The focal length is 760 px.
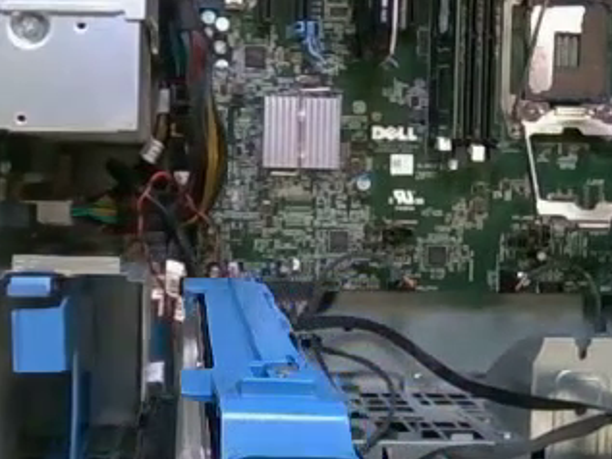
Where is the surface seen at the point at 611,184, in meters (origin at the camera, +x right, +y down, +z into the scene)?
(0.179, -0.028, 0.481)

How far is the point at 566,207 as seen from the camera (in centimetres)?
44.5

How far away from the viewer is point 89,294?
329mm

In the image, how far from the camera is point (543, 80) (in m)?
0.467

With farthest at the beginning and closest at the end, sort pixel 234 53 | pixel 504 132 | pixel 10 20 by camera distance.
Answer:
pixel 504 132
pixel 234 53
pixel 10 20

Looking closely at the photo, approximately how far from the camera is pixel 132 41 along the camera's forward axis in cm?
28.7

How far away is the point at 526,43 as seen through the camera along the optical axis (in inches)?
18.24

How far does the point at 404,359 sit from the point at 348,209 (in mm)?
99

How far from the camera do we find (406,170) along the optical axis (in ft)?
1.506

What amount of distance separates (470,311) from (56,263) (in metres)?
0.274

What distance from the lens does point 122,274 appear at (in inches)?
11.91

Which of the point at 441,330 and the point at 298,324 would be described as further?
the point at 441,330

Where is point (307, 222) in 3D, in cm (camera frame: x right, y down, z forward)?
(0.0, -0.4, 45.3)

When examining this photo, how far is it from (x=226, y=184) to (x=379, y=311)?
0.122 meters

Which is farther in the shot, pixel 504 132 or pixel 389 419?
pixel 504 132

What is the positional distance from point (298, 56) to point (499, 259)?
0.558 feet

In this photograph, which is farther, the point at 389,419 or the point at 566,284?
the point at 566,284

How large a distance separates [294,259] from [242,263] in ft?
0.102

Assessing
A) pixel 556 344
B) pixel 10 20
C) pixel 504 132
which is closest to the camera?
pixel 10 20

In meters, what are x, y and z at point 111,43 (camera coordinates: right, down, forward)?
(-0.076, -0.073, 0.286)

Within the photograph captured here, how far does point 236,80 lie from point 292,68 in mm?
33

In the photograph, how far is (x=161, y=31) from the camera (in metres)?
0.386

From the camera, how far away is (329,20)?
444mm
